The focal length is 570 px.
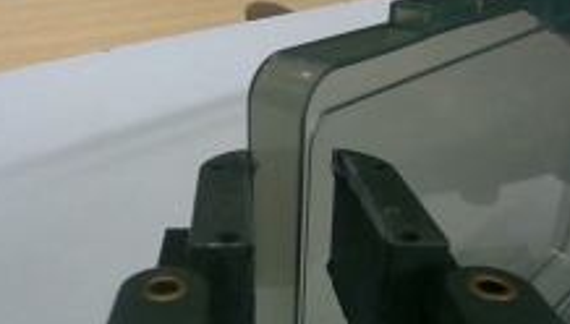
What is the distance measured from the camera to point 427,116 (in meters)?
0.161

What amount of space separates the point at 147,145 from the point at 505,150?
0.153m

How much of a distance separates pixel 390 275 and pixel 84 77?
23.6 cm

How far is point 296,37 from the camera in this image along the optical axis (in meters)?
0.365

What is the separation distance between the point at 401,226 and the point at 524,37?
132 mm

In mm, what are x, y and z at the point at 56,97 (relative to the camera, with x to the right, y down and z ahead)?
(-108, -30, 259)

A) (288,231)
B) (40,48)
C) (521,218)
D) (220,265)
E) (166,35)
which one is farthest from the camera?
(166,35)

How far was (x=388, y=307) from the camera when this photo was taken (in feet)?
0.251

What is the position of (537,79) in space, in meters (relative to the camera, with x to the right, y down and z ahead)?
(0.086, -0.028, 0.200)

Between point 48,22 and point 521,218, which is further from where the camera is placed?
point 48,22

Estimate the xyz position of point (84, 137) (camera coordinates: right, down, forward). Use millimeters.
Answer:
(-91, -11, 251)

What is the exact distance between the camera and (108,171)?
0.244 metres

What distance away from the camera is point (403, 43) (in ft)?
0.412

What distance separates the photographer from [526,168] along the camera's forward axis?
21.7cm

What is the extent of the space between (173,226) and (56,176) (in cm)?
5.4

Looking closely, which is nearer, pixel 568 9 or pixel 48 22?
pixel 568 9

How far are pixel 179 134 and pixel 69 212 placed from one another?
7.0 centimetres

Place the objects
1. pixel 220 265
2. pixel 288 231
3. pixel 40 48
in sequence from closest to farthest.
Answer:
pixel 220 265, pixel 288 231, pixel 40 48

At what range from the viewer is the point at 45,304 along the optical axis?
197mm

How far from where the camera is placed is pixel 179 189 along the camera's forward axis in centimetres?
25.3

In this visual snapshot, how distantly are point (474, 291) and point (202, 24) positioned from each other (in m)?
0.328

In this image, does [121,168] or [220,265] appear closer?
[220,265]

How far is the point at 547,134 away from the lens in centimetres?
21.9
